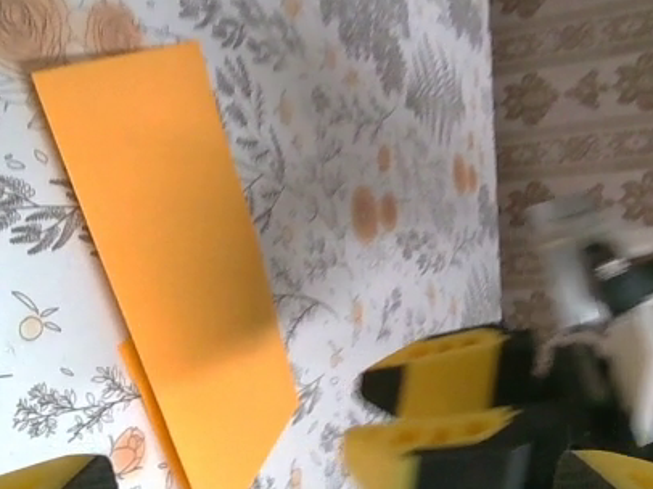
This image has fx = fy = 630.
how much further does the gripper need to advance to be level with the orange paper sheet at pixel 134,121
About 176 mm along the axis.
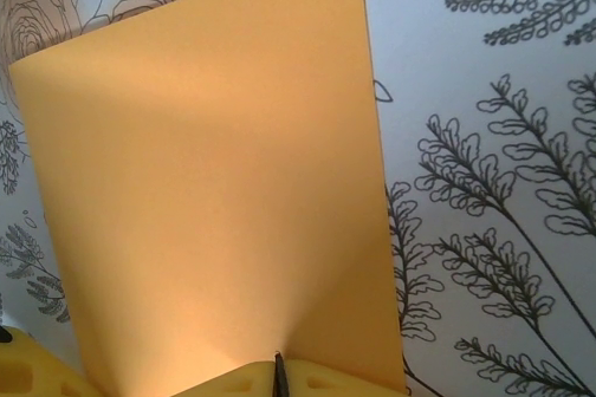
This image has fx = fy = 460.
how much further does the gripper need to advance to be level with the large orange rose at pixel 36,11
About 55 mm along the axis.
